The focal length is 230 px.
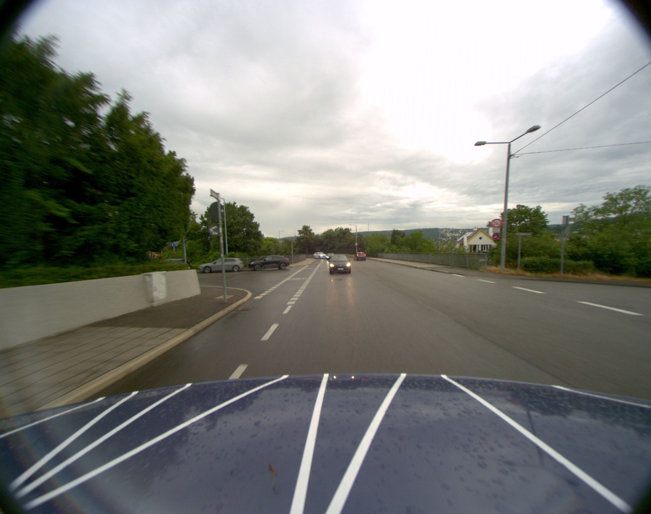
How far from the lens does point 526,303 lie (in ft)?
24.3

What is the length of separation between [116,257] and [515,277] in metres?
19.4

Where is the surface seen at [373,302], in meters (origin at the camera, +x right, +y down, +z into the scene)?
(1.59, 1.45, 7.74)

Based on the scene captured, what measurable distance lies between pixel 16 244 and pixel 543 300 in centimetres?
1381

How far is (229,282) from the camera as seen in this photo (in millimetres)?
15963

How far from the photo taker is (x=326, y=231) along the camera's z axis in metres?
79.6

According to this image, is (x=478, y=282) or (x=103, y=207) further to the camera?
(x=478, y=282)

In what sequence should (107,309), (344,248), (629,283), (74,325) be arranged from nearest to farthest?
(74,325) → (107,309) → (629,283) → (344,248)

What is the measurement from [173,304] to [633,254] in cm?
2376

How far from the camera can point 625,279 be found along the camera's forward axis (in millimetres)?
12853

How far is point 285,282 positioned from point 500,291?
11.1 metres

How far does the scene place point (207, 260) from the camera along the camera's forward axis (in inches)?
1057

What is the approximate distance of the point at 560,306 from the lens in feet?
22.7

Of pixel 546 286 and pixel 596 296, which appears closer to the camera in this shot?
pixel 596 296

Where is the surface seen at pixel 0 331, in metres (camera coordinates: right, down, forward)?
(-5.30, 1.17, 3.71)

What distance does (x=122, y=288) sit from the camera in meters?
5.97

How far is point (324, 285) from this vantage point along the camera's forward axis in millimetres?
12410

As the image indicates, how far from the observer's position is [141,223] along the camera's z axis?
22.5 feet

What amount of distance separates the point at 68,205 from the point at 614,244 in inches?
977

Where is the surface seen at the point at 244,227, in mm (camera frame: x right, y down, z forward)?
(-10494, -4083, 29120)

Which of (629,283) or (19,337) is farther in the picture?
(629,283)

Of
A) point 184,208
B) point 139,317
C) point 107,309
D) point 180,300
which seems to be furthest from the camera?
point 184,208

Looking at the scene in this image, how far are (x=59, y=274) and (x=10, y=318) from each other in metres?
2.07
